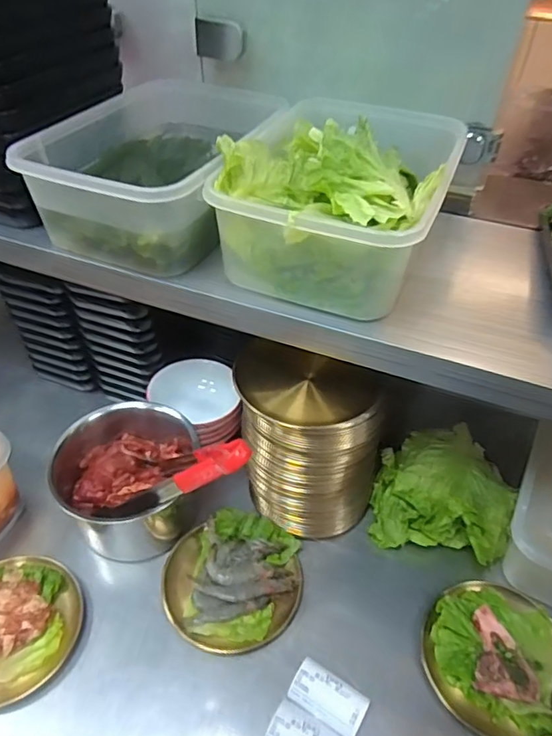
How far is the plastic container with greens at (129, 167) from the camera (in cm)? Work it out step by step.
Endpoints: (7, 165), (285, 104)
Physical size ≈ 35.3 cm
Size in pixels = √((285 − 7)² + (165 − 104)²) = 285 px
Focal length ≈ 530 px
Depth = focal length × physical size ÷ size in pixels = 530 × 35.3 ÷ 285 = 65.6 cm
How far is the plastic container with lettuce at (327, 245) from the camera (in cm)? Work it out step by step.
Endpoints: (203, 187), (450, 185)
Physical size ≈ 27.3 cm
Size in pixels = √((450 − 203)² + (187 − 185)²) = 247 px
Depth = focal length × physical size ÷ size in pixels = 530 × 27.3 ÷ 247 = 58.6 cm
